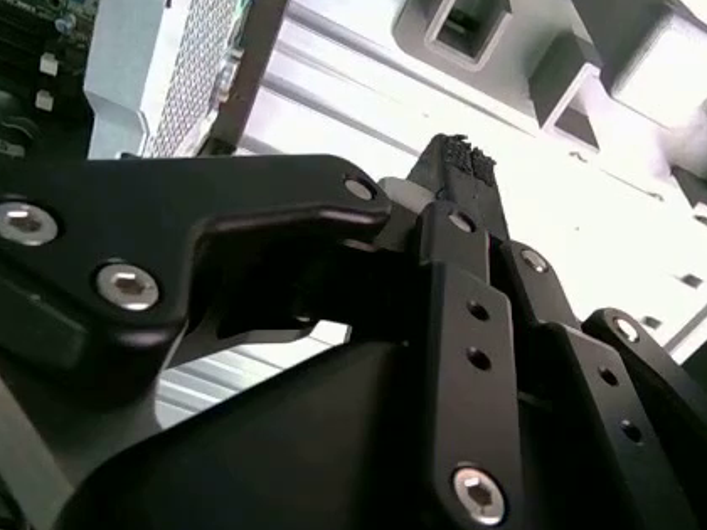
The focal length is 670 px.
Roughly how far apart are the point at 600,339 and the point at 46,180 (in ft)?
0.317

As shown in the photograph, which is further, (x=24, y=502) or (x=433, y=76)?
(x=433, y=76)

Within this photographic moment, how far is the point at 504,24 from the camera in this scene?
0.290 meters

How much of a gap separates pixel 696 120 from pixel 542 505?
1.060 ft

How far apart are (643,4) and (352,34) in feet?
0.543

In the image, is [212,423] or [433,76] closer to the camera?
[212,423]

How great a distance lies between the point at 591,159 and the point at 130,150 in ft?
0.831

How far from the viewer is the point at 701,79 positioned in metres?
0.196

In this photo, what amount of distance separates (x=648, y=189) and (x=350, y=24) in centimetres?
19.2

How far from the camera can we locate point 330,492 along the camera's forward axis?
0.230ft

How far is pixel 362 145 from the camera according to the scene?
1.246ft

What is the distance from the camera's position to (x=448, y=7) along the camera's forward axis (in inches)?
11.43

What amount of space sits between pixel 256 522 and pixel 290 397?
1.8 centimetres

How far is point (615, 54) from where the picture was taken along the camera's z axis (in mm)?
212

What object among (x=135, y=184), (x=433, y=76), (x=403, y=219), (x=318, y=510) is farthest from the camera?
(x=433, y=76)

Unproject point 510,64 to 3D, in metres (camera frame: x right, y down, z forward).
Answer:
(0.080, -0.102, 0.340)

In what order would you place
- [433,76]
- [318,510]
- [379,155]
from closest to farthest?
[318,510] < [433,76] < [379,155]

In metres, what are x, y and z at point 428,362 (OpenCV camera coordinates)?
(0.010, 0.013, 0.085)

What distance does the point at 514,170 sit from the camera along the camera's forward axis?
0.380m

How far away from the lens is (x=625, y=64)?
7.84 inches

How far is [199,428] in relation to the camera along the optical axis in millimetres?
71

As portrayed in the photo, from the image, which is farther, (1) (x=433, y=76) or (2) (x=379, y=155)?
(2) (x=379, y=155)

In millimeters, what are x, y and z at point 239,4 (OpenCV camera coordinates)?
(-48, -110, 292)
